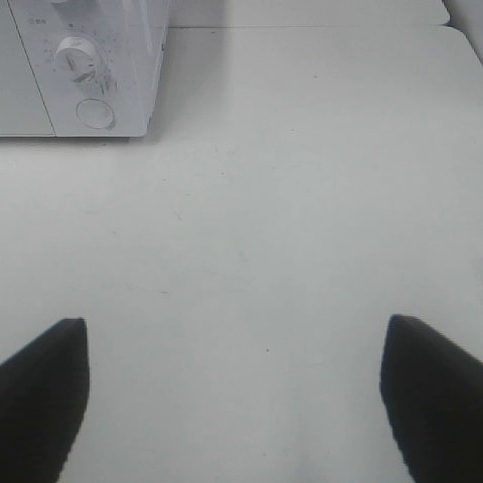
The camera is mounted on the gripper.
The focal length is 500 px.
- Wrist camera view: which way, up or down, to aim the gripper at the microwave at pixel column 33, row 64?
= up
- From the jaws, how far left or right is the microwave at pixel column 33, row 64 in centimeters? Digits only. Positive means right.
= -17.3
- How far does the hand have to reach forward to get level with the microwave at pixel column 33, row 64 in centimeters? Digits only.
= 38.2
